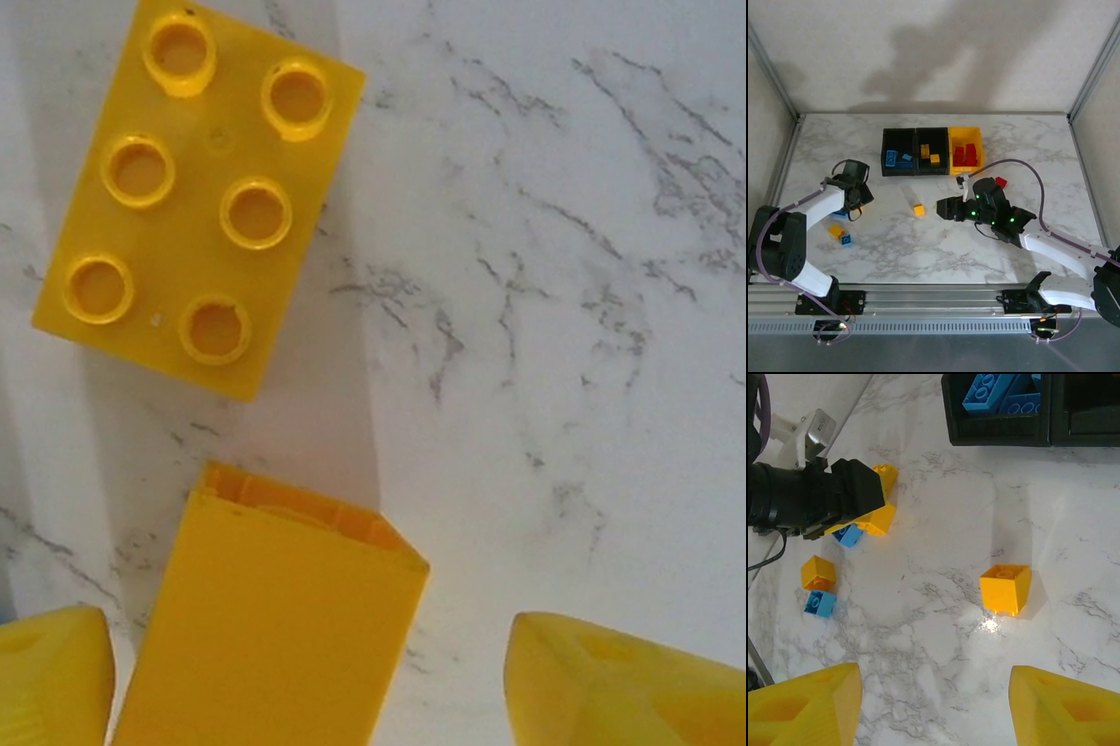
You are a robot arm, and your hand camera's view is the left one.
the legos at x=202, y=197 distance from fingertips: 6.2 cm.
